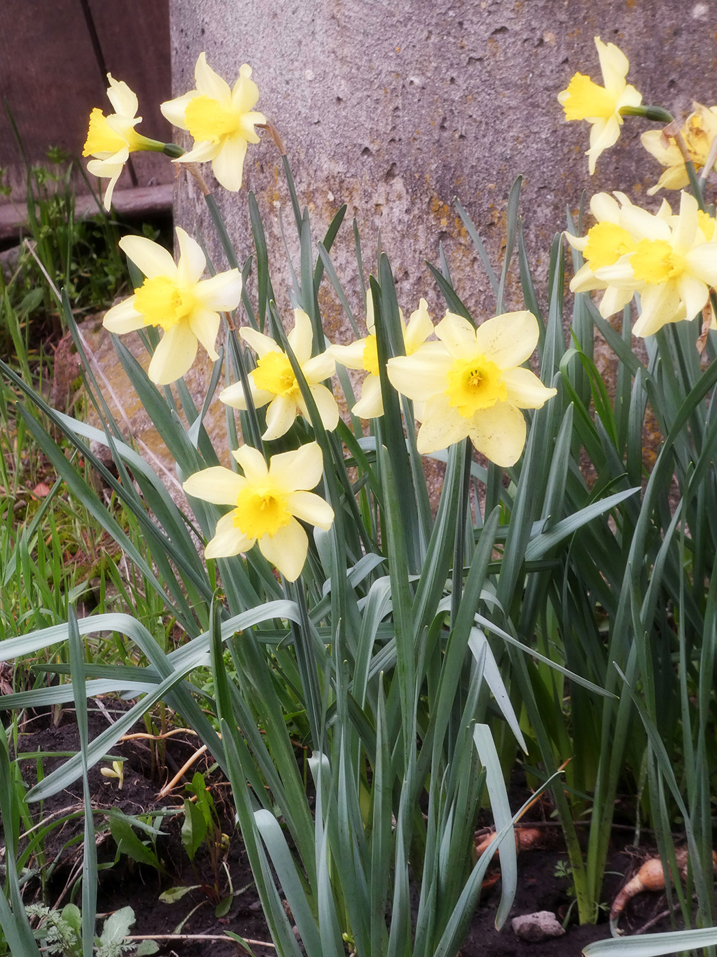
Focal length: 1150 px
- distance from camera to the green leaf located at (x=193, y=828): 72 cm.
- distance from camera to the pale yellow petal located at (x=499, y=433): 49 cm.
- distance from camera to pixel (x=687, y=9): 96 cm.
